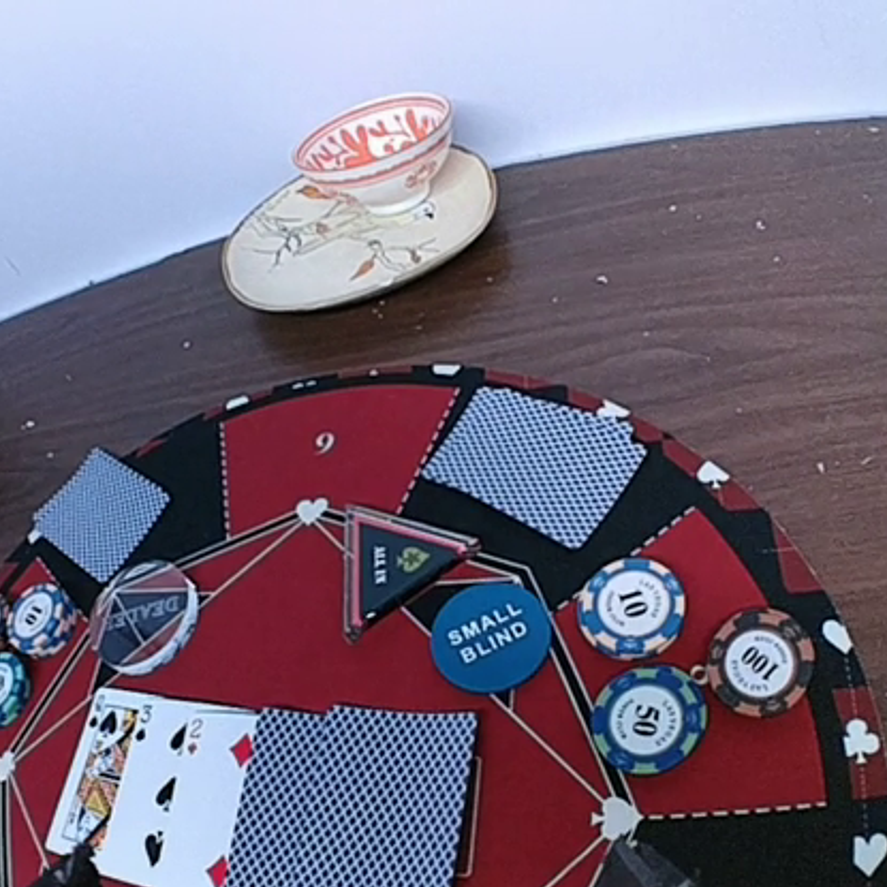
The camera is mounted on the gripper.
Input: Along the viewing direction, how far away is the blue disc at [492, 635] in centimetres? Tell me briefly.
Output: The depth of the blue disc at [492, 635] is 28.0cm.
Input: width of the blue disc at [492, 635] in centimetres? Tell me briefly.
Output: The blue disc at [492, 635] measures 4.7cm across.
